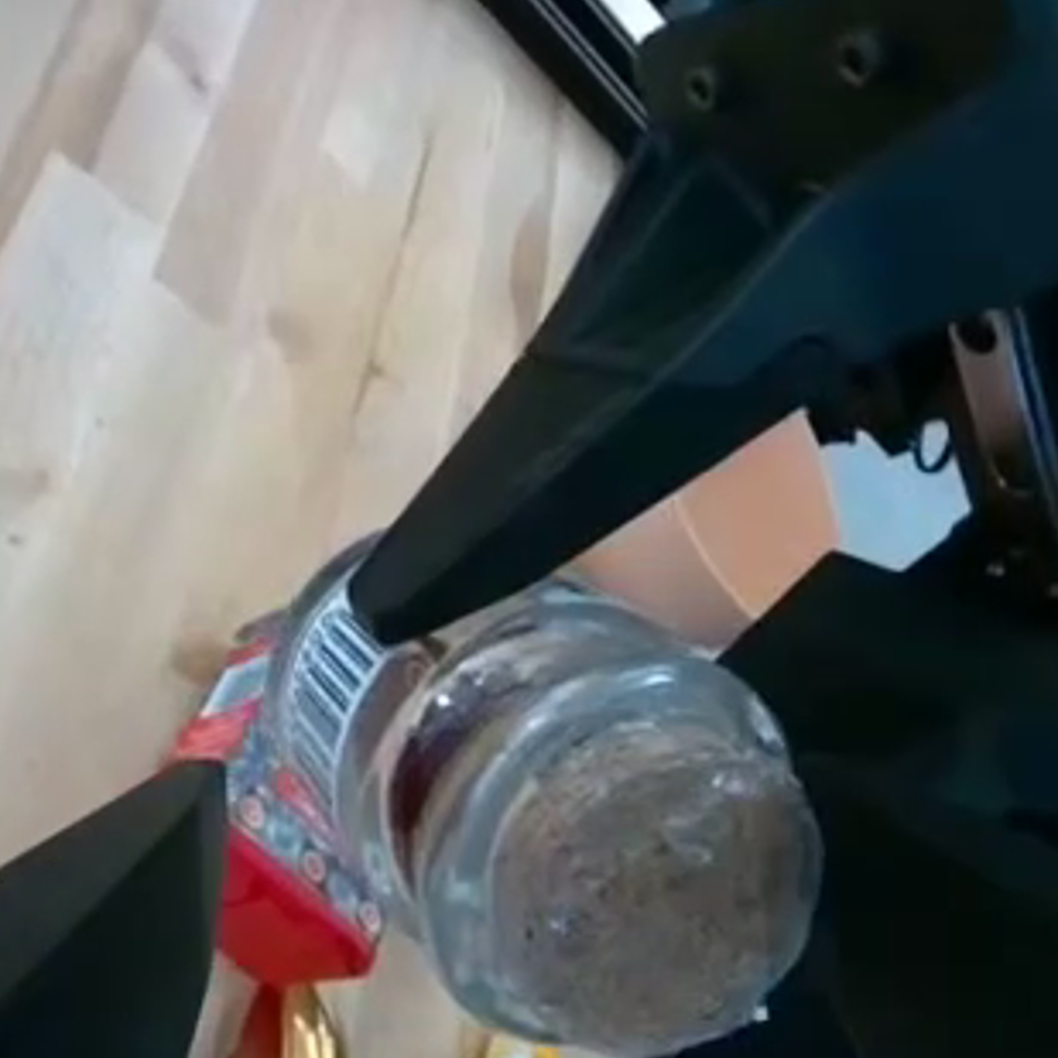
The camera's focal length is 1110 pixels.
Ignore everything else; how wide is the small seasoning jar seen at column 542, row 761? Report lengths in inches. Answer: roughly 1.4 inches
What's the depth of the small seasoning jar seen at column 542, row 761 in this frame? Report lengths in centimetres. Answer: roughly 9.0 centimetres
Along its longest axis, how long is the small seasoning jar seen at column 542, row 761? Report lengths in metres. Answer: roughly 0.063 metres
